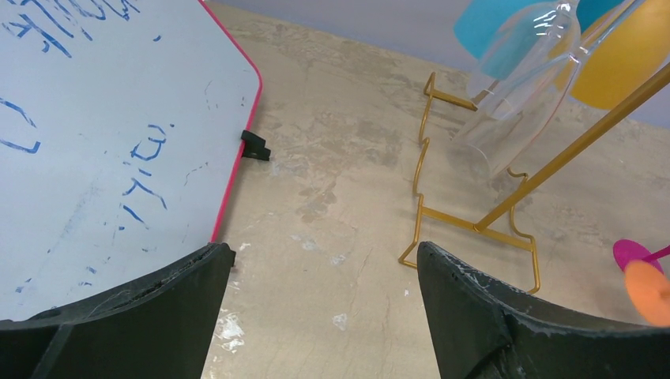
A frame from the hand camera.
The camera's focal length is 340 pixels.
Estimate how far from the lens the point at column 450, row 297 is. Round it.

Approximately 11 centimeters.

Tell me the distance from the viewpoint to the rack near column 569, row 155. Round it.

Looks like 29 centimeters.

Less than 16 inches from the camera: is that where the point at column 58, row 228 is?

Yes

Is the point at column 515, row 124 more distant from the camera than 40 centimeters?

No

